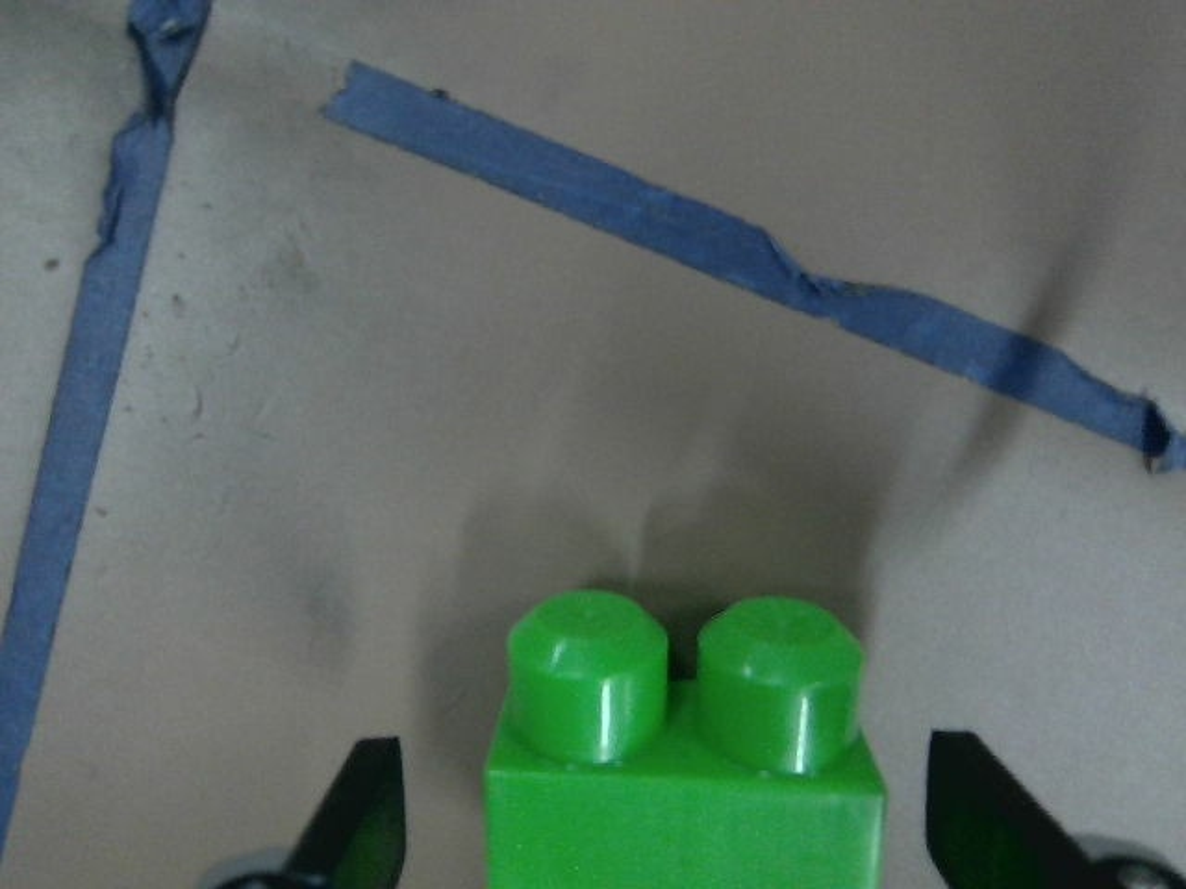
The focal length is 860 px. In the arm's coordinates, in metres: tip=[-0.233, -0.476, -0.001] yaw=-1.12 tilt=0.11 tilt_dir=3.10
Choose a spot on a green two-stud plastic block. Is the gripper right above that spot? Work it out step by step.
Green two-stud plastic block: pixel (632, 778)
Going straight down, the gripper lands at: (660, 756)
Error right in the picture ≈ -0.005 m
Error up in the picture ≈ 0.011 m, after correcting for the viewing angle (in raw pixels, the point is below the landing spot)
Picture right, in the arm's axes = (cos(yaw), sin(yaw)) = (cos(-1.12), sin(-1.12)) = (0.436, -0.900)
Picture up, in the arm's axes = (-sin(yaw), cos(yaw)) = (0.900, 0.436)
Move = error right · picture right + error up · picture up = -0.005 · (0.436, -0.900) + 0.011 · (0.900, 0.436) = (0.008, 0.009) m
Goal = tip + move = (-0.233, -0.476) + (0.008, 0.009) = (-0.225, -0.467) m
Length of the move = √(0.008² + 0.009²) = 0.012 m
Lined up (within 0.02 m)? 0.012 < 0.02, so yes
